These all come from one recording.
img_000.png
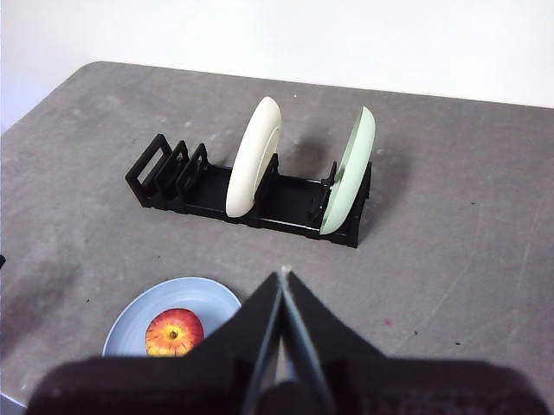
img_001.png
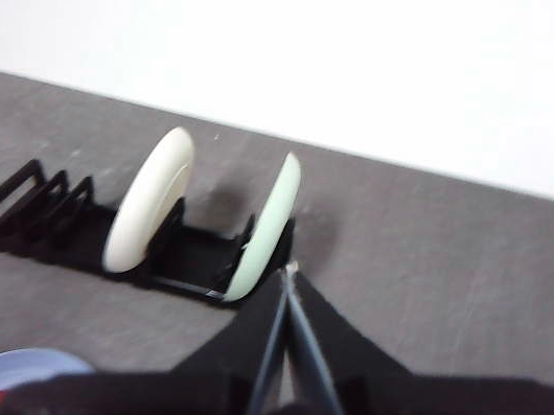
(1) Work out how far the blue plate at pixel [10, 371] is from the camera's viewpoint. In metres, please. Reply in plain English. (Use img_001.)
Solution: Looking through the camera, the blue plate at pixel [10, 371] is about 0.531 m away.
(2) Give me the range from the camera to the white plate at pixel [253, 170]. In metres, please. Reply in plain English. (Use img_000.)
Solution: The range from the camera to the white plate at pixel [253, 170] is 0.537 m.
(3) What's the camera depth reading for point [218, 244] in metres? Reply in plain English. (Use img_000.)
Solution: Point [218, 244] lies at roughly 0.650 m from the camera.
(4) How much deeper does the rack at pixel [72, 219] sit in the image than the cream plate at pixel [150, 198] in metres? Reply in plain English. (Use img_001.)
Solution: With the cream plate at pixel [150, 198] set to zero depth, the rack at pixel [72, 219] sits at 0.155 m.
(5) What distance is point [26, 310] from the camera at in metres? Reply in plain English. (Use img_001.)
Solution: The camera is separated from point [26, 310] by 0.593 m.
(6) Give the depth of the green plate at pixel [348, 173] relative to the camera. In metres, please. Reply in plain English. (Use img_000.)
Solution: The range from the camera to the green plate at pixel [348, 173] is 0.489 m.
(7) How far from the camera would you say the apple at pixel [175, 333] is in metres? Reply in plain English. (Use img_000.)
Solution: From the lens, the apple at pixel [175, 333] is about 0.505 m away.
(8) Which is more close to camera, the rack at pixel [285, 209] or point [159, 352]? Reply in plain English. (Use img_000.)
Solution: The nearer to the camera, of the rack at pixel [285, 209] and point [159, 352], is point [159, 352].
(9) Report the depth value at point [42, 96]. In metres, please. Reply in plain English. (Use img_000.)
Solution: The camera sees point [42, 96] at a depth of 1.243 m.
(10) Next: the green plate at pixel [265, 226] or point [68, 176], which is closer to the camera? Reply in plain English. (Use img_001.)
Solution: Between the green plate at pixel [265, 226] and point [68, 176], the lens is nearest to the green plate at pixel [265, 226].
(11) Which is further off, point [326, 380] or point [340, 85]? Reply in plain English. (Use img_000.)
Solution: Depth comparison of point [326, 380] and point [340, 85]: the farther is point [340, 85].
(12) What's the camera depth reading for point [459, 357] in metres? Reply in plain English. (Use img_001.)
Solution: Measured from the camera, point [459, 357] is 0.586 m away.
